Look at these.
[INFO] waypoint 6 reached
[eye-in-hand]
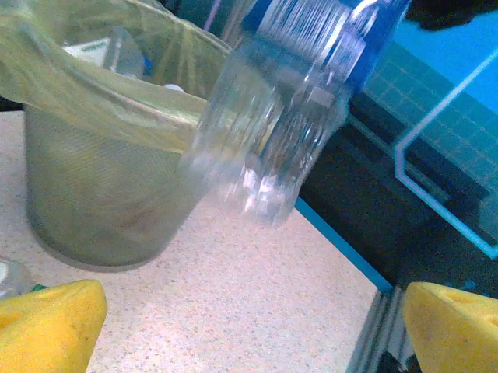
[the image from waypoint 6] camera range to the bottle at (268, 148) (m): 0.125
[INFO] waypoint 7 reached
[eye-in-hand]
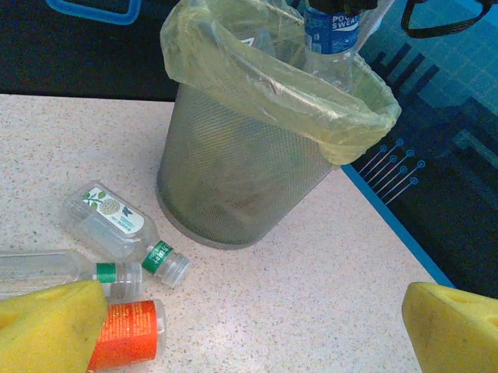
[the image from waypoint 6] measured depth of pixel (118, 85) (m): 0.215
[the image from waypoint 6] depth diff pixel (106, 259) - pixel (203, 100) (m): 0.140
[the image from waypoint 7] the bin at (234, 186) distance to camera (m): 0.358
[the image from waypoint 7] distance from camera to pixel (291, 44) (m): 0.462
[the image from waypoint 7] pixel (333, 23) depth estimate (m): 0.313
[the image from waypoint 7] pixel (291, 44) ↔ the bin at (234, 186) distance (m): 0.255
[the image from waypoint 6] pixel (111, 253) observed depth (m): 0.380
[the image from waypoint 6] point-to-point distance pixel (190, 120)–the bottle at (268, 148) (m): 0.135
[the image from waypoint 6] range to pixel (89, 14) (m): 0.354
